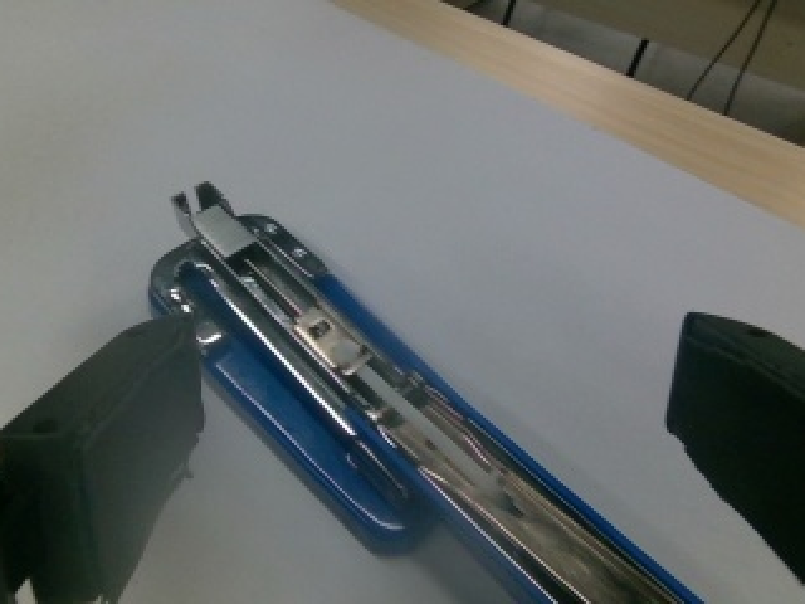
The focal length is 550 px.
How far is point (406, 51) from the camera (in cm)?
33.2
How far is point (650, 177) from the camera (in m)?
0.26
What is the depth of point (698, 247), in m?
0.23
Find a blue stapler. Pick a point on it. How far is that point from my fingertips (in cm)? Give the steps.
Where the fingertips would meet: pixel (427, 333), depth ≈ 11.2 cm
Blue stapler: pixel (383, 439), depth ≈ 14.0 cm
Forward = object depth − fingertip depth = 14.0 − 11.2 = 2.8 cm
Right of the fingertips ≈ -0.9 cm
Down from the fingertips ≈ 2.9 cm
Total distance = √(forward² + right² + down²) = √(2.8² + (-0.9)² + 2.9²) = 4.1 cm
